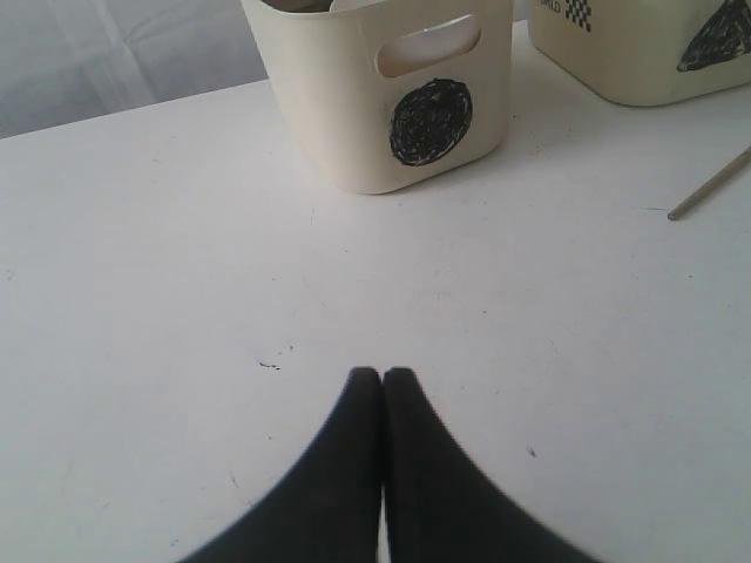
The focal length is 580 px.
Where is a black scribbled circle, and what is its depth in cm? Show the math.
Position in the image: (431, 120)
Edges: (390, 144), (471, 100)
Apparent size = sqrt((471 - 390)^2 + (144 - 100)^2) = 92 px
Actual size: about 6.9 cm
Depth = focal length * actual size / apparent size = 580 * 6.9 / 92 = 43.5 cm
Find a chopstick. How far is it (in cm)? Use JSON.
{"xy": [721, 178], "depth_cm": 40.9}
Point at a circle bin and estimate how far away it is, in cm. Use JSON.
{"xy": [390, 87], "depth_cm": 39.8}
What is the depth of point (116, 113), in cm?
70.5
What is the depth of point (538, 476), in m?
0.260
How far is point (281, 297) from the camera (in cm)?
39.1
